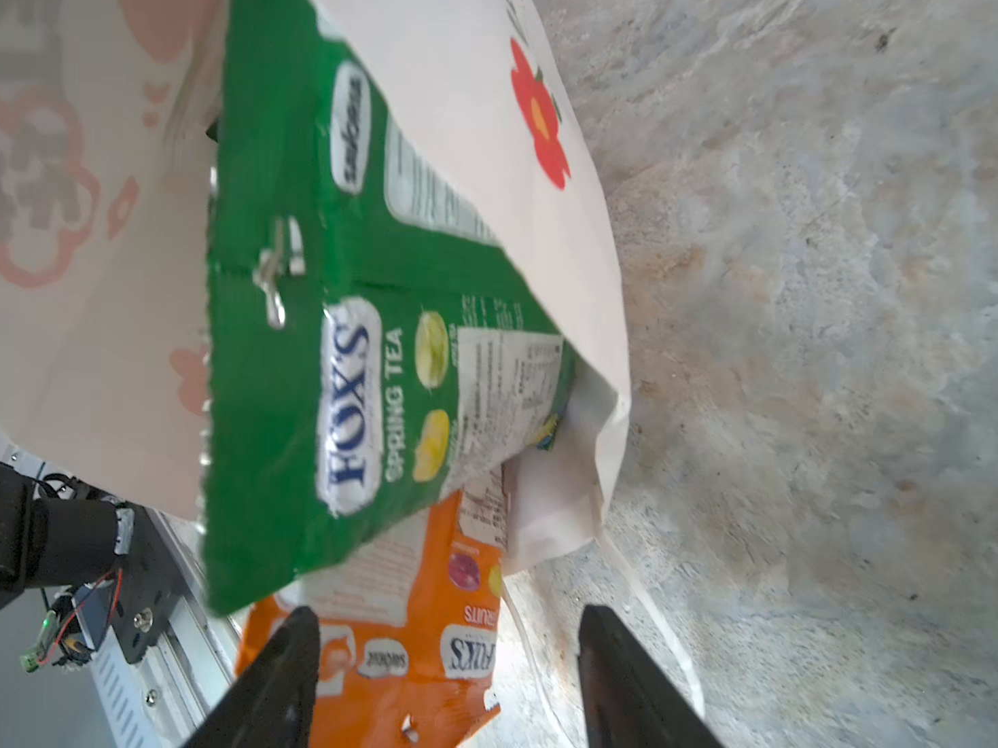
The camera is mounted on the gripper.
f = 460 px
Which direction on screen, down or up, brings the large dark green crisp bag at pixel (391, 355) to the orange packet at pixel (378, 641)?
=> Down.
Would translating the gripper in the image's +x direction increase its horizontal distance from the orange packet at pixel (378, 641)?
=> Yes.
